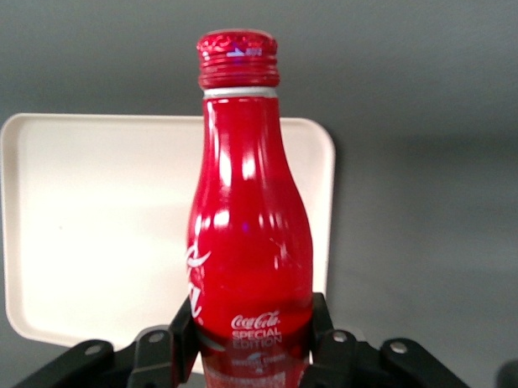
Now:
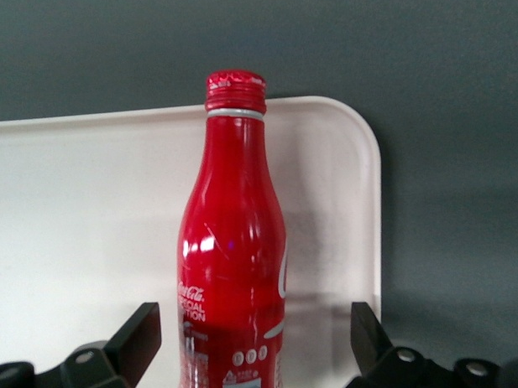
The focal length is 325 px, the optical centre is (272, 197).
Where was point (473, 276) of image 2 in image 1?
[379, 224]
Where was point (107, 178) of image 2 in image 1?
[171, 155]
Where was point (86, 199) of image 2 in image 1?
[155, 167]
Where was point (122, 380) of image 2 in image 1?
on the gripper
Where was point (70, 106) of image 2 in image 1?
[147, 107]
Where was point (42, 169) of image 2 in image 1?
[126, 146]
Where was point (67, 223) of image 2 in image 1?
[142, 181]
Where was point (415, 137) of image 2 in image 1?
[355, 145]
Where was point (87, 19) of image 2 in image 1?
[161, 52]
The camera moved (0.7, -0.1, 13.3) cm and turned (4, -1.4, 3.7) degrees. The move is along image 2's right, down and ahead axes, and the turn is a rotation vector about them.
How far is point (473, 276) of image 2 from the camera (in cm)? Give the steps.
Same point in image 1: (379, 224)
Lens distortion: small
Without the rotation = (379, 224) rotated by (-4, 1.4, -3.7) degrees = (391, 240)
Disparity in x = 391 - 473 = -82 px
Pixels from centre = 391 - 272 = 119 px
Depth = (focal length · move right - pixels from centre · move ahead) / disparity = (325 · 0.7 - 119 · 13.3) / (-82) = (227.5 - 1582.7) / (-82) = -1355.2 / (-82) = 16.5 cm
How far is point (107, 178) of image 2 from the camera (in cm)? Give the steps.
Same point in image 1: (171, 155)
Lens distortion: small
Without the rotation = (171, 155) rotated by (-4, 1.4, -3.7) degrees = (178, 184)
Disparity in x = 178 - 107 = 71 px
Pixels from centre = 178 - 272 = -94 px
Depth = (focal length · move right - pixels from centre · move ahead) / disparity = (325 · 0.7 - (-94) · 13.3) / 71 = (227.5 - (-1250.2)) / 71 = 1477.7 / 71 = 20.8 cm
